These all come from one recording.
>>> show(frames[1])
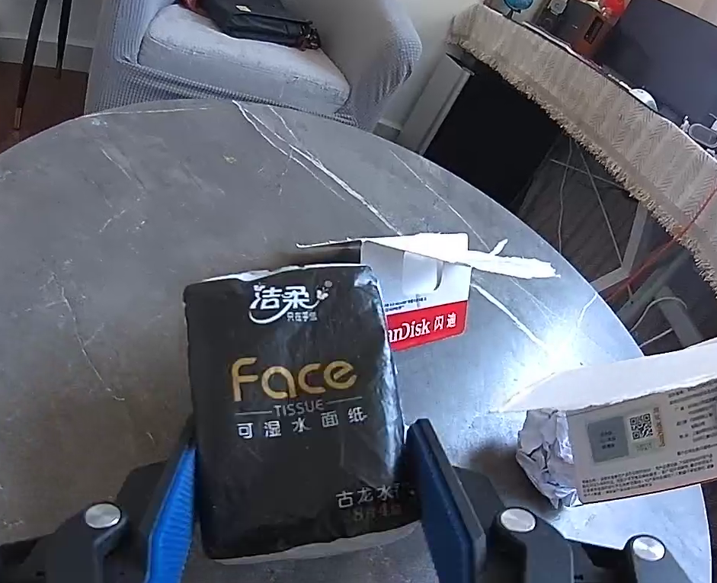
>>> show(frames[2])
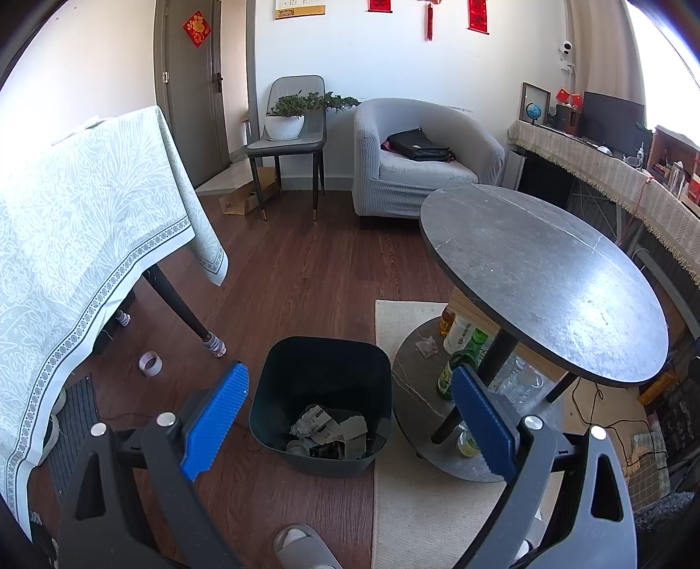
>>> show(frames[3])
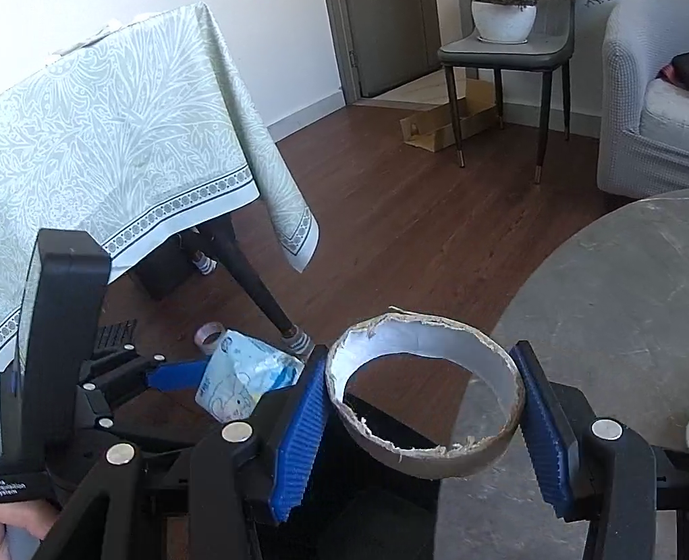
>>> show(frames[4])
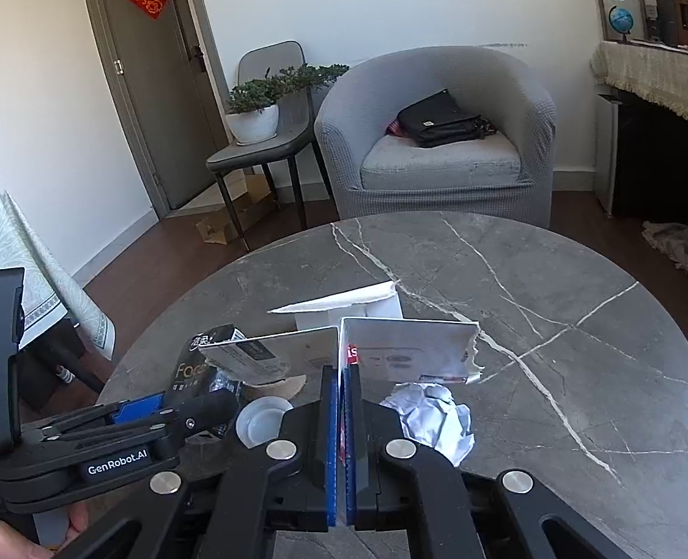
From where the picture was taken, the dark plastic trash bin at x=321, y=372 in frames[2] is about 0.56 meters away.
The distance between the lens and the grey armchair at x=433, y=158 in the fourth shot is 1.03 meters.
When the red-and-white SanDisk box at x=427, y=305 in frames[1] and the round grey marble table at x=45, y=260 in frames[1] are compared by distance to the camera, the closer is the round grey marble table.
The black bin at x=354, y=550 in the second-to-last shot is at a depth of 0.56 meters.
